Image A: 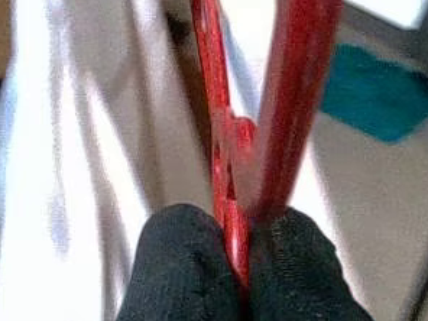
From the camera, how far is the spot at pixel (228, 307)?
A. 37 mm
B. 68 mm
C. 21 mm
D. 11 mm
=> B
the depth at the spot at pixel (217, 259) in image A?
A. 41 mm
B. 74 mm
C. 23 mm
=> B
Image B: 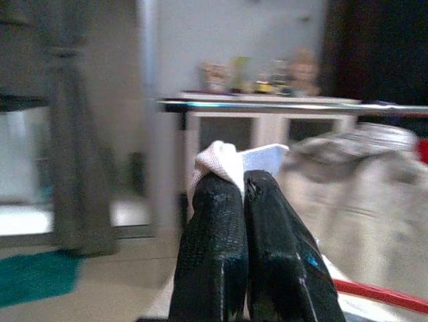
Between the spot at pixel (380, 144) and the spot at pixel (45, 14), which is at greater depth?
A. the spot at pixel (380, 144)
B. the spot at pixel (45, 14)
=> B
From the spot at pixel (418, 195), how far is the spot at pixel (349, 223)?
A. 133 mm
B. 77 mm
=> A
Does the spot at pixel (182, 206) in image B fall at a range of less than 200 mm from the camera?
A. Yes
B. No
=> B
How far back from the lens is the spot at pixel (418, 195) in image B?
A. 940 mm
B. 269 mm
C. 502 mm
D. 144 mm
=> C
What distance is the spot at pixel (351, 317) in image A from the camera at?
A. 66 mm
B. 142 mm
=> A
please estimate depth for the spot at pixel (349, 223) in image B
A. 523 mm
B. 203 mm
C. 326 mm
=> A
